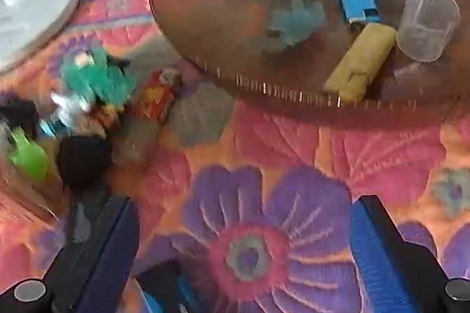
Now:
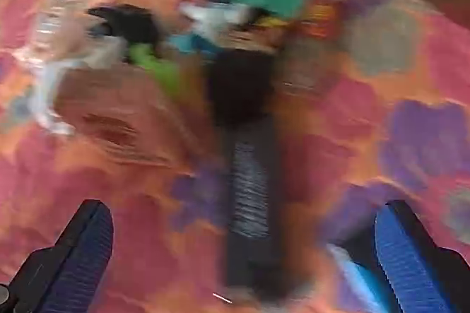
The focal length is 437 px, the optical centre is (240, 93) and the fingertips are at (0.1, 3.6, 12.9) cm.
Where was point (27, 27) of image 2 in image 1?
out of view
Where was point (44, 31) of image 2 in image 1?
out of view
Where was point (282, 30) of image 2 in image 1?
[116, 114]
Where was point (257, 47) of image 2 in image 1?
[94, 131]
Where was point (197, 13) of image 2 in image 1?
[61, 100]
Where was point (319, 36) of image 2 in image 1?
[149, 116]
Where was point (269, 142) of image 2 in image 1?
[103, 203]
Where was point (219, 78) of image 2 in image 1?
[62, 158]
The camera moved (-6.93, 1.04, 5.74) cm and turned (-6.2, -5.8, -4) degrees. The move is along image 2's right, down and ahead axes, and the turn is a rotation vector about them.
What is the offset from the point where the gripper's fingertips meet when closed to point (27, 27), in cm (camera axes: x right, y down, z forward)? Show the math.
Same point in image 1: out of view, so can't triangulate
Depth by eye ≈ 29.6 cm
Right of the camera ≈ -15.9 cm
Down from the camera ≈ -4.9 cm
From the fingertips = (right, down, depth) - fingertips = (-15.9, -4.9, 29.6) - (0.1, 3.6, 12.9) = (-16.0, -8.5, 16.7) cm
Between the fingers? no
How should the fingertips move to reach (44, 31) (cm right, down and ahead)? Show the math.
Same point in image 1: out of view, so can't triangulate
Depth by eye ≈ 24.1 cm
Right of the camera ≈ -11.7 cm
Down from the camera ≈ -3.7 cm
From the fingertips = (right, down, depth) - fingertips = (-11.7, -3.7, 24.1) - (0.1, 3.6, 12.9) = (-11.8, -7.3, 11.2) cm
Between the fingers? no
